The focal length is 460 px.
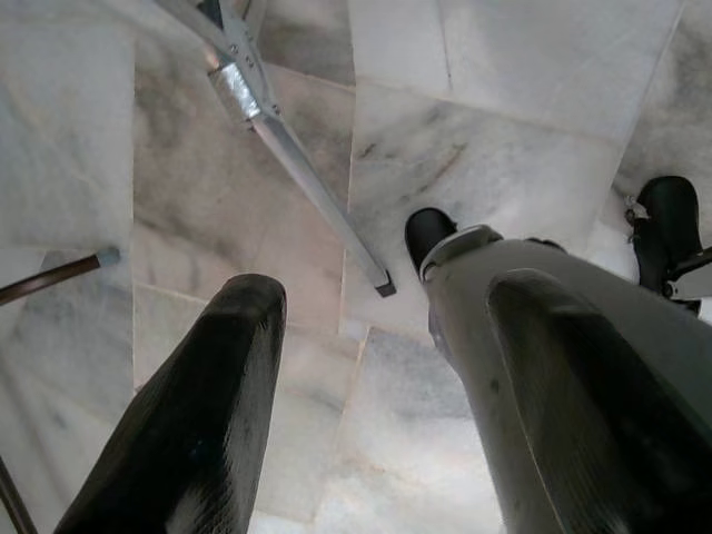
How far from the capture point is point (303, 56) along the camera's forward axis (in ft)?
1.974

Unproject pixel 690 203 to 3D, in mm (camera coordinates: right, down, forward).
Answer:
(411, -84, 566)

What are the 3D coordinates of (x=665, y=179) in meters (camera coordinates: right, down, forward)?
(0.388, -0.116, 0.577)

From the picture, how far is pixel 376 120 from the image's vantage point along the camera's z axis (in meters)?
0.607

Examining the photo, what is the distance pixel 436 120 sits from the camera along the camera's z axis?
1.970 ft

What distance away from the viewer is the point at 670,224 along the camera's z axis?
0.563 meters

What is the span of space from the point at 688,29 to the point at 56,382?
3.388ft

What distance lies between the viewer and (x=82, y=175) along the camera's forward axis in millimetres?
665

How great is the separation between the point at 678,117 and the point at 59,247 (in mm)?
885

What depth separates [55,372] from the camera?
2.398ft

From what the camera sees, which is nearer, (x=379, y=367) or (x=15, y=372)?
(x=379, y=367)

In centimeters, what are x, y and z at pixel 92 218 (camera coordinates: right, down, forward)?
(-40.3, -7.7, 67.5)

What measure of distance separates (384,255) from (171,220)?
1.031 feet

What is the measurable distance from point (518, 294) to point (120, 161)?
700 millimetres

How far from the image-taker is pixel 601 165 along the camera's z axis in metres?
0.589

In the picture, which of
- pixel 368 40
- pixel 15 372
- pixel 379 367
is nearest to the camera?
pixel 368 40

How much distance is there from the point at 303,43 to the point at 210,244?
1.000ft

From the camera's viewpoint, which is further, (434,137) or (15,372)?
(15,372)

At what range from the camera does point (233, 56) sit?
27.3 centimetres

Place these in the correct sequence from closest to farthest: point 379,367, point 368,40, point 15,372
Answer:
point 368,40 → point 379,367 → point 15,372

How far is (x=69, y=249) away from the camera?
27.07 inches

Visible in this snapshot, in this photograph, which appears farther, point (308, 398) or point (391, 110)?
point (308, 398)

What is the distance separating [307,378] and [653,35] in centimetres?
64.4
